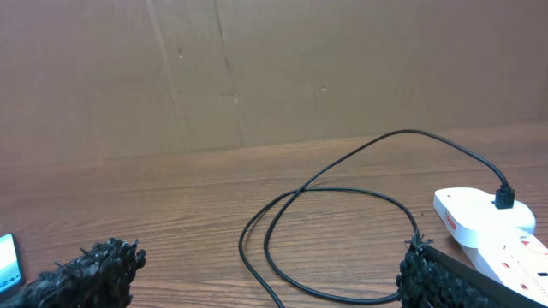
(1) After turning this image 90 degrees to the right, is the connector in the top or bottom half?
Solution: bottom
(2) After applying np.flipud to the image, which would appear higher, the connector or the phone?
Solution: the phone
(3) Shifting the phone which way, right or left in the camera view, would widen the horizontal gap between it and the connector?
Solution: left
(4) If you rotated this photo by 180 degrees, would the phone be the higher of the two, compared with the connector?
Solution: yes
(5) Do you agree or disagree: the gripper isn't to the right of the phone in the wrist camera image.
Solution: disagree
